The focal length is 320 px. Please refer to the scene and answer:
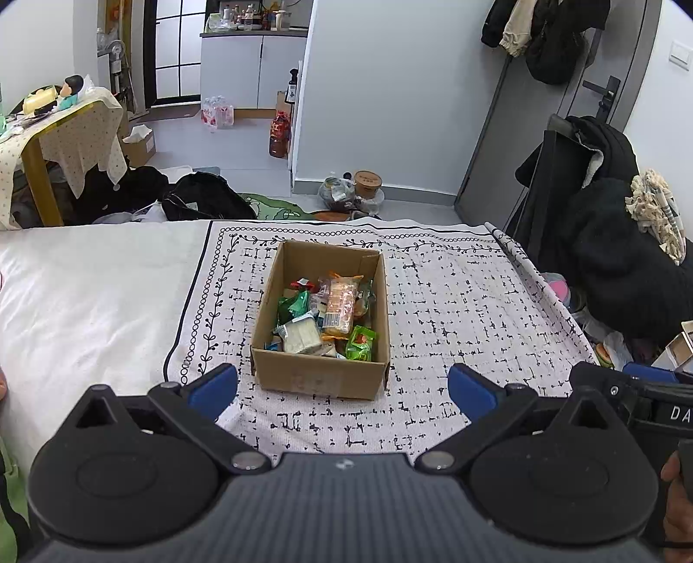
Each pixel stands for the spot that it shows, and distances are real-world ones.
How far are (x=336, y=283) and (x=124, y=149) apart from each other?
1.801m

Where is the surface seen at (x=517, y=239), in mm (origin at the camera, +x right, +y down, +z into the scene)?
(425, -119, 699)

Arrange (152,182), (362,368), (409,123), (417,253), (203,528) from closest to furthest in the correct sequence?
(203,528)
(362,368)
(417,253)
(152,182)
(409,123)

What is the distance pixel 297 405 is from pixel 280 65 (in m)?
2.461

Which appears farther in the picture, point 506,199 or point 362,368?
point 506,199

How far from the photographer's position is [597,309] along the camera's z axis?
50.7 centimetres

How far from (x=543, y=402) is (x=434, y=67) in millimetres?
1524

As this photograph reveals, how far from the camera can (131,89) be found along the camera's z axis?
2.075 meters

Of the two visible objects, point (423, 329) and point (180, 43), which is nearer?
point (423, 329)

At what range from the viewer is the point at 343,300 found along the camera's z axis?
1.419 ft

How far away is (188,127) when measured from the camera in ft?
6.778

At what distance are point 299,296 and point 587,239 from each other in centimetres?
55.4

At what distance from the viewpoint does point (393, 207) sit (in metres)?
1.614

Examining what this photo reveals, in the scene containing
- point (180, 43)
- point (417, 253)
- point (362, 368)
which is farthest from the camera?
point (180, 43)

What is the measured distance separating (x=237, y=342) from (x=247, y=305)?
0.238 ft

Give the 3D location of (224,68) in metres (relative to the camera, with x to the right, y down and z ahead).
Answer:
(-0.909, -1.678, 1.909)

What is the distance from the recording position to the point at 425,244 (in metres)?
0.644

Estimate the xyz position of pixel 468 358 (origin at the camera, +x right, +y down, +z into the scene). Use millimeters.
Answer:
(199, 111, 476)

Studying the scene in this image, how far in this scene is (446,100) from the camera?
1283 millimetres

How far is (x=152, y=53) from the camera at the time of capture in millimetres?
1956

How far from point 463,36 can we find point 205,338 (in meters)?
1.516

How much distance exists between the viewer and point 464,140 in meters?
1.446

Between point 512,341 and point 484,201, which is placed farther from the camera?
point 484,201
